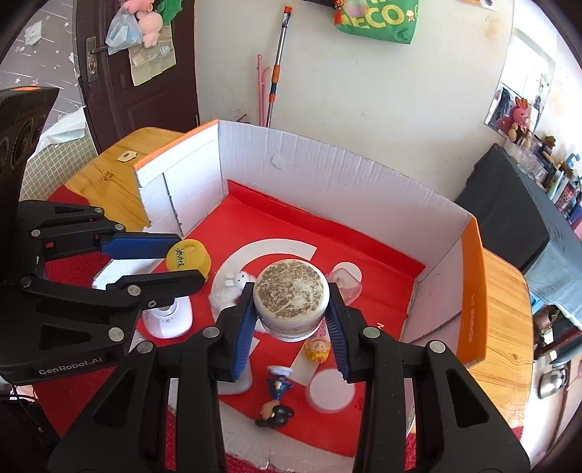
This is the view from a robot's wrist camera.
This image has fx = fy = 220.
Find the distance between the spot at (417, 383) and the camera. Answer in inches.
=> 2.2
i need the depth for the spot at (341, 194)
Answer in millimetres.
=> 215
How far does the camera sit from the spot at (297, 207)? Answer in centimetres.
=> 25.2
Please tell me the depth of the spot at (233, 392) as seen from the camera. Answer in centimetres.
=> 13.2
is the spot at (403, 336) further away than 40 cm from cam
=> No
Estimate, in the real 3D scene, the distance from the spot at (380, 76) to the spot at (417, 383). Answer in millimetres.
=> 1135
